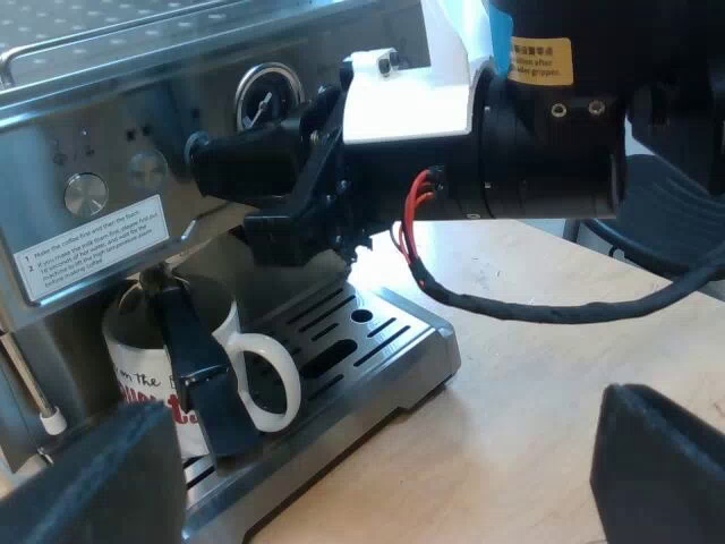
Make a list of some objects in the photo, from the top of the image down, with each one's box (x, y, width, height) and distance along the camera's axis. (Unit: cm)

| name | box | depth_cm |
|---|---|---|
| silver espresso machine | [0, 0, 460, 543] | 28.3 |
| black portafilter | [185, 85, 156, 124] | 29.9 |
| black chair | [585, 155, 140, 122] | 115.0 |
| black portafilter | [140, 264, 121, 195] | 31.5 |
| white mug | [103, 278, 198, 180] | 40.6 |

